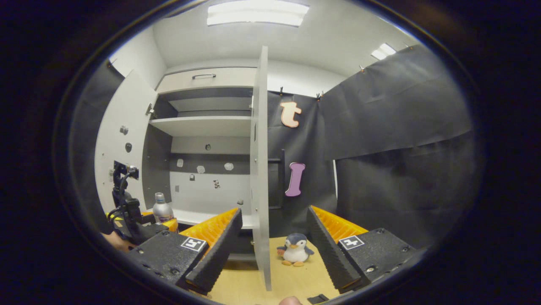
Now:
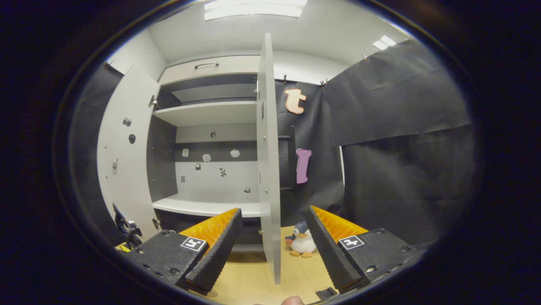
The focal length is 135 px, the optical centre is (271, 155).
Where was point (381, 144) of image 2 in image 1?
[375, 157]
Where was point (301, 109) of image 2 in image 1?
[296, 123]
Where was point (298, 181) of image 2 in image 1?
[291, 194]
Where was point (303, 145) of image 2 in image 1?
[296, 159]
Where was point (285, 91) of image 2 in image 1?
[281, 104]
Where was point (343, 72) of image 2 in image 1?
[339, 85]
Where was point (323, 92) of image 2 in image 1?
[319, 105]
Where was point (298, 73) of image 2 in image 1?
[295, 85]
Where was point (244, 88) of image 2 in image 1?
[239, 101]
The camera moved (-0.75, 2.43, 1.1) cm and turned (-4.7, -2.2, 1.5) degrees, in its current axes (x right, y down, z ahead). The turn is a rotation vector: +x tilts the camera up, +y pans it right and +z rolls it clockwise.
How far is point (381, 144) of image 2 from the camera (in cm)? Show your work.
Same point in image 1: (375, 157)
Lens distortion: too large to triangulate
Depth ≈ 59.6 cm
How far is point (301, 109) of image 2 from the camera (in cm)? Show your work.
Same point in image 1: (296, 123)
Lens distortion: too large to triangulate
Depth ≈ 105.8 cm
